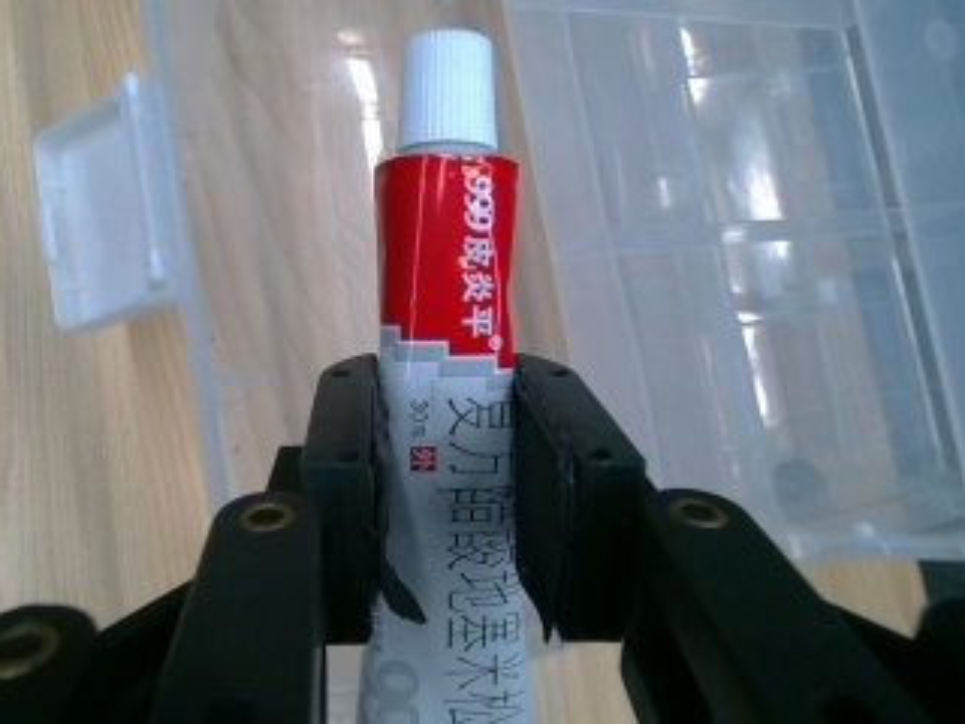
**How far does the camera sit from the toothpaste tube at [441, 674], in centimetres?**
9 cm

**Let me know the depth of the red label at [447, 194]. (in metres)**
0.09 m

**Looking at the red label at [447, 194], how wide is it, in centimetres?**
2 cm

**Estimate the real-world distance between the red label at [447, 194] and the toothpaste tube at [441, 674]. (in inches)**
3 in

